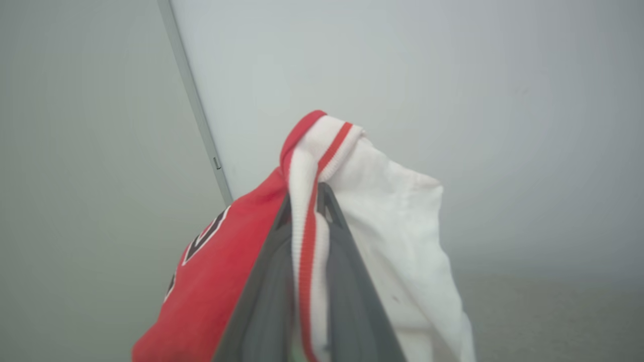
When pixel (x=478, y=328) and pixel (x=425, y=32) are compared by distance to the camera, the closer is pixel (x=478, y=328).
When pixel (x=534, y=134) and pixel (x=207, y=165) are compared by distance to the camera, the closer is pixel (x=534, y=134).
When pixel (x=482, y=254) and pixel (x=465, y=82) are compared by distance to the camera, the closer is pixel (x=465, y=82).
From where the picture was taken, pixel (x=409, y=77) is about 44 centimeters away.
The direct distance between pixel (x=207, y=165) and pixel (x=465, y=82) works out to 63 centimeters.
